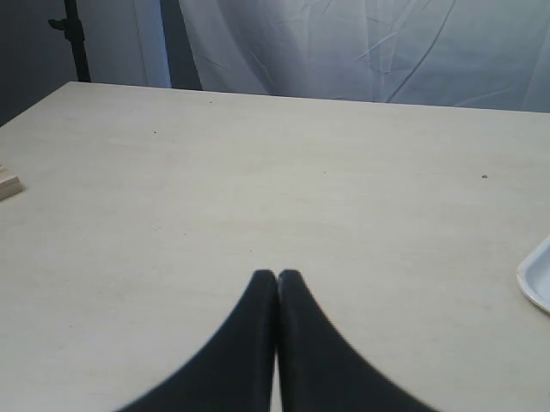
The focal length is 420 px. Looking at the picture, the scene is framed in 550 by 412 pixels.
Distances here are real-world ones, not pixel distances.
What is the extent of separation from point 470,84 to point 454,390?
618 mm

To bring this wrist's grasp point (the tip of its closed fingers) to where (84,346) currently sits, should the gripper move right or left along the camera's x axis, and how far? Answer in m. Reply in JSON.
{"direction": "left", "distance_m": 0.127}

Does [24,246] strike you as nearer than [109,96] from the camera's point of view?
Yes

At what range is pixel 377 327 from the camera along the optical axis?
0.300 meters

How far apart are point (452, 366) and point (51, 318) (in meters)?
0.273

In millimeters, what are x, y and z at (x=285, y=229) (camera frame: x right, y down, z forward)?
(11, 39, 386)

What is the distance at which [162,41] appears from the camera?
963 mm

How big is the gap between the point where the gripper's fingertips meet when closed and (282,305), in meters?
0.025

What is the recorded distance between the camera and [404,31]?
0.720 m

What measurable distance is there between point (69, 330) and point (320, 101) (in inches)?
17.92

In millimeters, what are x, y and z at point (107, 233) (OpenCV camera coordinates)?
(-146, 42, 375)

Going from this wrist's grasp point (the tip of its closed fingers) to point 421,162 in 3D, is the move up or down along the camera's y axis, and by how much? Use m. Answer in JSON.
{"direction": "up", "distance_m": 0.060}

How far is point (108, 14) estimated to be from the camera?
92.7 cm

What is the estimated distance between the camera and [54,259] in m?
0.348

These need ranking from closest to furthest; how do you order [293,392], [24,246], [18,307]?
1. [293,392]
2. [18,307]
3. [24,246]

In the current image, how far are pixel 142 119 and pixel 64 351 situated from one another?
1.138 ft

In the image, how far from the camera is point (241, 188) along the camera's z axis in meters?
0.438

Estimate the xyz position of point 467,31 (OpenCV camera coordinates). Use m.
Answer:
(0.319, -0.257, 0.706)

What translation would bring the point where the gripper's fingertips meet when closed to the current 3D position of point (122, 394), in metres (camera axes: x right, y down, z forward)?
(-0.092, 0.093, 0.137)

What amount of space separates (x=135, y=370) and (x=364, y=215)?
9.35 inches

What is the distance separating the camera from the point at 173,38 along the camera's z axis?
93.5cm

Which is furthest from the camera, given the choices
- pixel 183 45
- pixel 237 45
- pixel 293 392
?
pixel 183 45

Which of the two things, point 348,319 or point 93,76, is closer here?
point 348,319

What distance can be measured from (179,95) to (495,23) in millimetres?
521

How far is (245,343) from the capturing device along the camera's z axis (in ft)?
0.256

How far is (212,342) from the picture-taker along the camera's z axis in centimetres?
7.9
